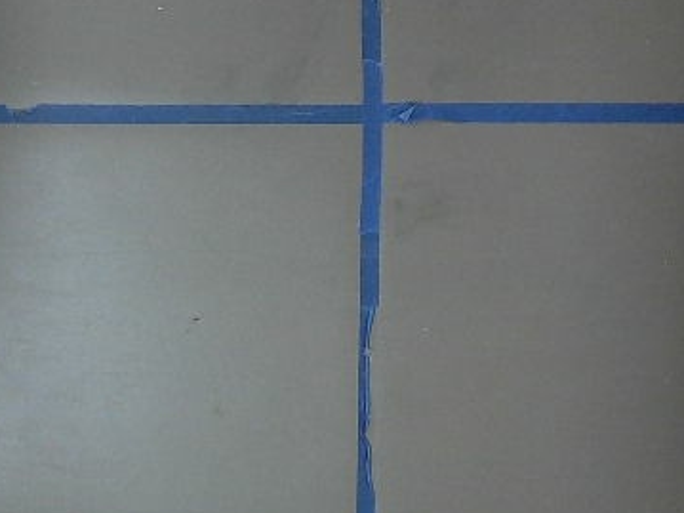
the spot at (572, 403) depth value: 48cm
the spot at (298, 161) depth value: 46cm
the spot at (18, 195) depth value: 47cm
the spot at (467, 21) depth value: 45cm
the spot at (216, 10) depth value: 45cm
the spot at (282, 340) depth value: 48cm
